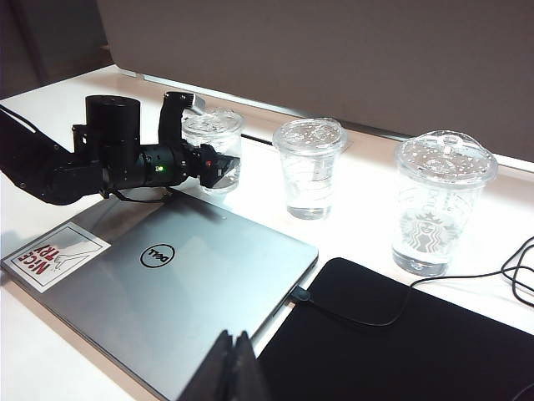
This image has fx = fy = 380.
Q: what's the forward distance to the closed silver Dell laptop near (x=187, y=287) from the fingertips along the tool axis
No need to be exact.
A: 0.24 metres
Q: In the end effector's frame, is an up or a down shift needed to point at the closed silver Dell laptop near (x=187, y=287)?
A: down
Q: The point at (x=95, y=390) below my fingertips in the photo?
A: yes
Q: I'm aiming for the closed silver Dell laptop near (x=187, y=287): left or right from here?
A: left
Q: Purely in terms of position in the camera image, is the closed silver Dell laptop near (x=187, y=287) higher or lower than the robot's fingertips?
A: higher
